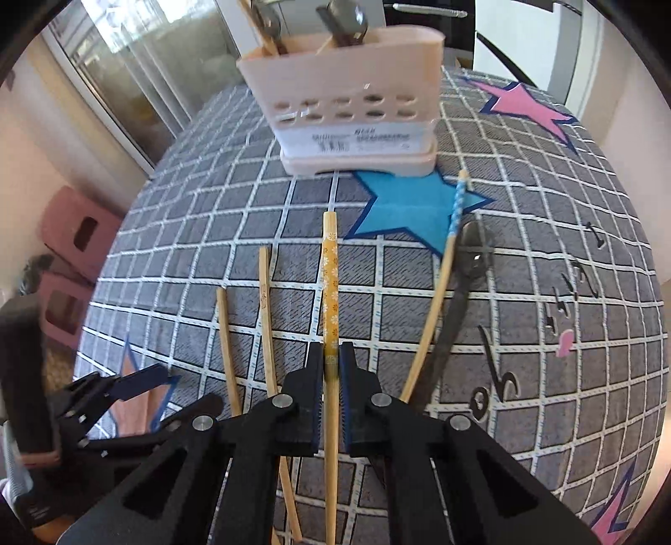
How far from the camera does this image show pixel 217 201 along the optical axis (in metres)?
0.253

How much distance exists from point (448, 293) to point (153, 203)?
0.382 metres

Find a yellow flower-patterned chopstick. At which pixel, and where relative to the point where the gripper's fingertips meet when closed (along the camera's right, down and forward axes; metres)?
(330,273), offset (0.000, -0.043, -0.006)

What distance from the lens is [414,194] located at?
20.5 cm

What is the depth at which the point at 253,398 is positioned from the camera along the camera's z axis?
0.541 feet

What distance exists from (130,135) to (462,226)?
1.078 metres

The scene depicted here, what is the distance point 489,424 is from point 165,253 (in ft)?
1.086

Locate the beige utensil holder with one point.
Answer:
(352, 113)

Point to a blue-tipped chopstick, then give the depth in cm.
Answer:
[449, 243], 17.7 cm

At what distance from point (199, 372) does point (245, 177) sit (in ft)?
0.678

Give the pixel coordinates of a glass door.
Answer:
(139, 55)

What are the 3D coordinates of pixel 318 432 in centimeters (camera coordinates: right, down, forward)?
(-0.3, 4.4, 6.9)

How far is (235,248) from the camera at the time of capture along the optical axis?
0.219 m

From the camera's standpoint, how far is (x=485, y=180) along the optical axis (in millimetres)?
196

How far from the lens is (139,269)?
245 mm

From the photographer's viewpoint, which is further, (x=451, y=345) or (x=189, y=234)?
(x=189, y=234)

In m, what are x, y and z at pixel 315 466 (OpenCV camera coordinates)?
(-0.008, 0.117, 0.139)

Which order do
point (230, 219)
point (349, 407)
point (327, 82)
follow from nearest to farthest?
point (349, 407)
point (327, 82)
point (230, 219)

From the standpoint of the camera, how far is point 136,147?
2.197ft

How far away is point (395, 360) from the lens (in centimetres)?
15.7

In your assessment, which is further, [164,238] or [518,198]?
[164,238]

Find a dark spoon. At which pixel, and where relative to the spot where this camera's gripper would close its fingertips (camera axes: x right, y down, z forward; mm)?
[466, 273], offset (99, -46, 39)
